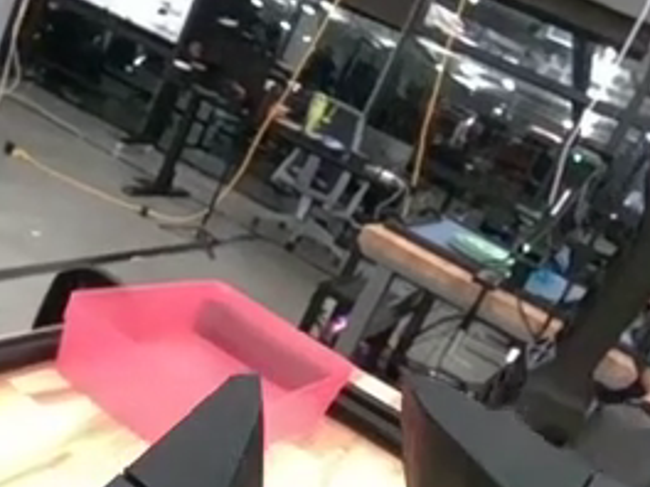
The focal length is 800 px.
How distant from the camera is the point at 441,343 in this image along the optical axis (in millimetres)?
3167

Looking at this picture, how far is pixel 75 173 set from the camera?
437.7cm

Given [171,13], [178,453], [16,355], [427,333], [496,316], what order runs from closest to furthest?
[178,453] < [16,355] < [496,316] < [427,333] < [171,13]

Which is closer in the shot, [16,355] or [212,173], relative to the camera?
[16,355]

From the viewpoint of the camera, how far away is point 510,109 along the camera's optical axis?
4309 mm

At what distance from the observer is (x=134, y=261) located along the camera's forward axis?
354.8 centimetres

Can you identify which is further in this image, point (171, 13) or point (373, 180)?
point (171, 13)

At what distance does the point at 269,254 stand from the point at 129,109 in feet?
4.37

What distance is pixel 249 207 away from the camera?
194.73 inches

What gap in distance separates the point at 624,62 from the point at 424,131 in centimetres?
103.3

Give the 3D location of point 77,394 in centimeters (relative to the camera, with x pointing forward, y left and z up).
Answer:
(63.0, 20.1, -12.3)

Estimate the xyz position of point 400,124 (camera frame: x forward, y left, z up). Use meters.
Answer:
(4.458, -0.401, 0.652)

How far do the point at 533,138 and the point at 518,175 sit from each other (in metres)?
0.20

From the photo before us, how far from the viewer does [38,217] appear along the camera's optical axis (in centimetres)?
350.1

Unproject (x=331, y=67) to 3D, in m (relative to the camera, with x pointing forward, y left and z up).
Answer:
(4.508, -0.024, 0.979)

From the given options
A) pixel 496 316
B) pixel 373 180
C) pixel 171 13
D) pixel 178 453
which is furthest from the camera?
pixel 171 13

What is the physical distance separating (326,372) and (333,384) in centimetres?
5.4

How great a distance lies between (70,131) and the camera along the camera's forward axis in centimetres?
509.1

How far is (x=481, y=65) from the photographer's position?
433.4 centimetres

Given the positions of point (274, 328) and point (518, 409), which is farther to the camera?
point (274, 328)

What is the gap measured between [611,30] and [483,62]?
2.080 feet

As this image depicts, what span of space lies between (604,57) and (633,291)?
379.7 centimetres

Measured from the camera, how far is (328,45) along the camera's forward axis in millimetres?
4488
